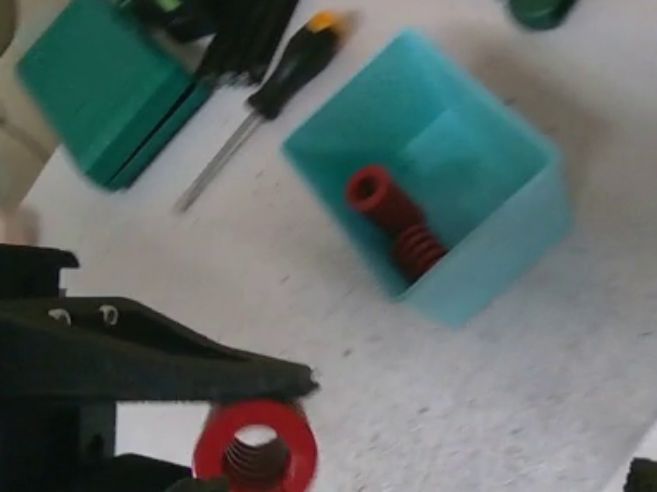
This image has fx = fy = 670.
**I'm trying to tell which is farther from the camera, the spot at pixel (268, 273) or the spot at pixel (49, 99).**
The spot at pixel (49, 99) is further.

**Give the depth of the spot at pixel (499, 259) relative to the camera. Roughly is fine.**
The camera is 13 inches from the spot at pixel (499, 259).

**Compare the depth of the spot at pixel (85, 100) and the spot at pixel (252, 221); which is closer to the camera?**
That's the spot at pixel (252, 221).

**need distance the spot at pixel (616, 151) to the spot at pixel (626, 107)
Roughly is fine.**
The distance is about 1 inch.

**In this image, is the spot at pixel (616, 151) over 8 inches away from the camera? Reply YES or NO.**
YES

